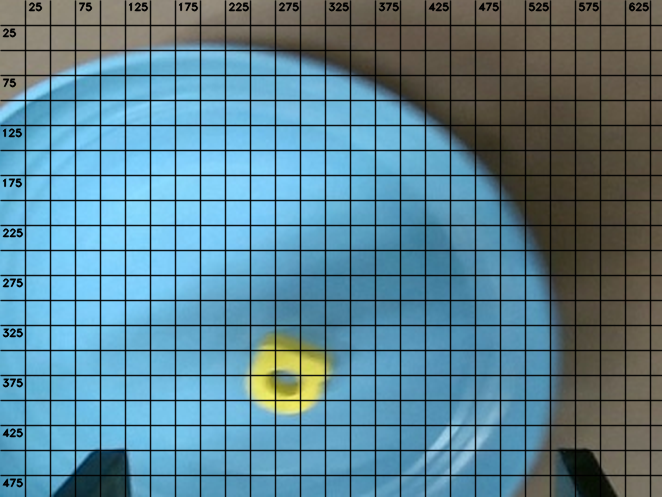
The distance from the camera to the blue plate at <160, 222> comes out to 23.0 cm.
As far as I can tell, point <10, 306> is 24.2 cm from the camera.
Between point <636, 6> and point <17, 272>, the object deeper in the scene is point <17, 272>.
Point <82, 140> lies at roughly 21.6 cm from the camera.
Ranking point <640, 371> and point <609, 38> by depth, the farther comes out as point <640, 371>.
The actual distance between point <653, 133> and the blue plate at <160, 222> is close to 15.4 cm.
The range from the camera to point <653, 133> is 20.9 cm.
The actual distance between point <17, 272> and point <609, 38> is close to 19.6 cm.
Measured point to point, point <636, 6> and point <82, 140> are 16.6 cm apart.
